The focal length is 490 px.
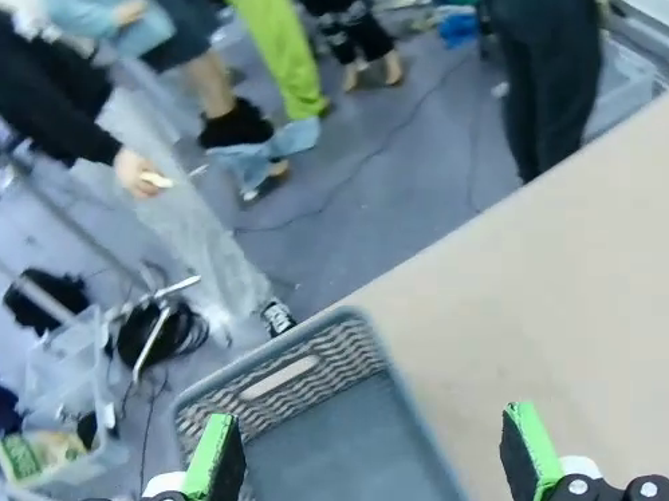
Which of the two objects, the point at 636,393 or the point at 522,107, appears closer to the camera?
the point at 636,393

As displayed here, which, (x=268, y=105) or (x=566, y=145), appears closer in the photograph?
(x=566, y=145)

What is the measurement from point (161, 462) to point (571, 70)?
5.797 feet

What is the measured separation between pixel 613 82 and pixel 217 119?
170.6 centimetres

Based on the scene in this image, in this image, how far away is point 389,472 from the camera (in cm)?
44.7

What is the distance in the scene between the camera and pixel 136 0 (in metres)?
1.42

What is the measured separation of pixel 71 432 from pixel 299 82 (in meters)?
1.91

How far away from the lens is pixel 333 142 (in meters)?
2.25

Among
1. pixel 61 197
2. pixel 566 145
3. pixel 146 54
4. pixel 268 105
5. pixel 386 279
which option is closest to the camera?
pixel 386 279

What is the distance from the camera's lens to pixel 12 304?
1929 millimetres

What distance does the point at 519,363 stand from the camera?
46.6cm

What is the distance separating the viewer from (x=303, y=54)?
2165 mm

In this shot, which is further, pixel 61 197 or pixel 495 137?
pixel 61 197

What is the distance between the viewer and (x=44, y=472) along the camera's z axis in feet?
5.08

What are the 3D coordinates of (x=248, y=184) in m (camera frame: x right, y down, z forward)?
(-0.395, -0.304, 2.204)

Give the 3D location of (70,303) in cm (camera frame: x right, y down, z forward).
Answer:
(-130.4, 25.8, 215.7)

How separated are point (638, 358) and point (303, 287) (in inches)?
56.81

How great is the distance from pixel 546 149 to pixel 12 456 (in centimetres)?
214.8

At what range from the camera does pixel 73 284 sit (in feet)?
7.21

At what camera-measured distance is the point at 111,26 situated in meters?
1.39

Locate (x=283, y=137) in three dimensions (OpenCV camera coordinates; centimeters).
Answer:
(-25.3, -55.9, 235.8)

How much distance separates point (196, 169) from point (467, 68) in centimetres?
151.3

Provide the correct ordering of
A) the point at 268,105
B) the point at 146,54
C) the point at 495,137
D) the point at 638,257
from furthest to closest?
1. the point at 268,105
2. the point at 495,137
3. the point at 146,54
4. the point at 638,257
